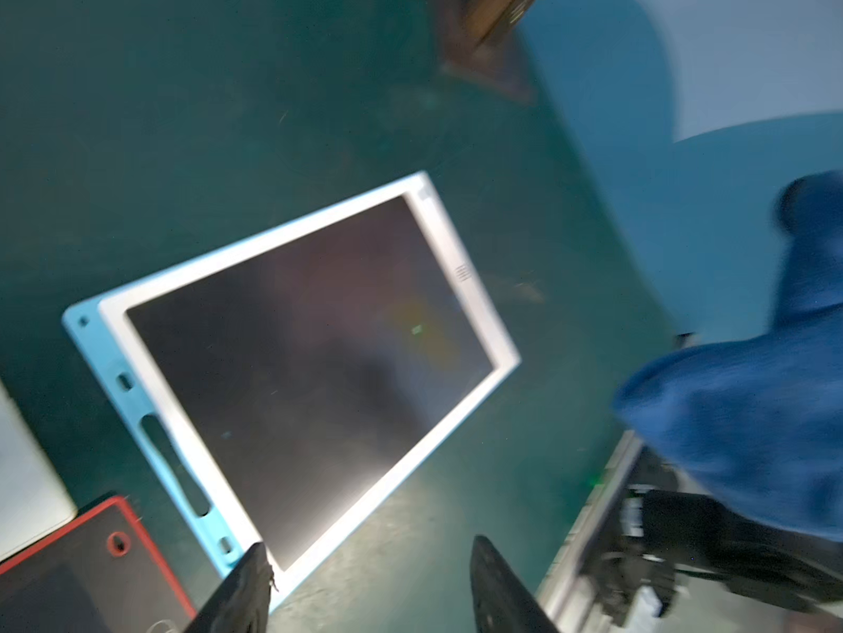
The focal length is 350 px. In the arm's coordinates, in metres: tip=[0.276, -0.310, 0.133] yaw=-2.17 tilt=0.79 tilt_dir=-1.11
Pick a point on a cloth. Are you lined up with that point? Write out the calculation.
Cloth: at (761, 412)
Spot straight below the gripper: (273, 477)
Offset right in the image ≈ 0.170 m
Offset up in the image ≈ 0.033 m
Image right, in the arm's axes = (cos(yaw), sin(yaw)) = (cos(-2.17), sin(-2.17)) = (-0.564, -0.826)
Image up, in the arm's axes = (-sin(yaw), cos(yaw)) = (0.826, -0.564)
Move = offset right · image right + offset up · image up = 0.170 · (-0.564, -0.826) + 0.033 · (0.826, -0.564) = (-0.069, -0.159) m
Goal = tip + move = (0.276, -0.310) + (-0.069, -0.159) = (0.207, -0.469) m
Distance to move = √((-0.069)² + (-0.159)²) = 0.173 m
Lined up (within 0.02 m)? 0.173 ≥ 0.02, so no
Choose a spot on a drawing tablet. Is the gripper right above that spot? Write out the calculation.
Drawing tablet: at (90, 581)
Spot straight below the gripper: (273, 477)
Offset right in the image ≈ -0.083 m
Offset up in the image ≈ -0.038 m
Image right, in the arm's axes = (cos(yaw), sin(yaw)) = (cos(-2.17), sin(-2.17)) = (-0.564, -0.826)
Image up, in the arm's axes = (-sin(yaw), cos(yaw)) = (0.826, -0.564)
Move = offset right · image right + offset up · image up = -0.083 · (-0.564, -0.826) + (-0.038) · (0.826, -0.564) = (0.015, 0.090) m
Goal = tip + move = (0.276, -0.310) + (0.015, 0.090) = (0.291, -0.220) m
Distance to move = √(0.015² + 0.090²) = 0.091 m
Lined up (within 0.02 m)? 0.091 ≥ 0.02, so no
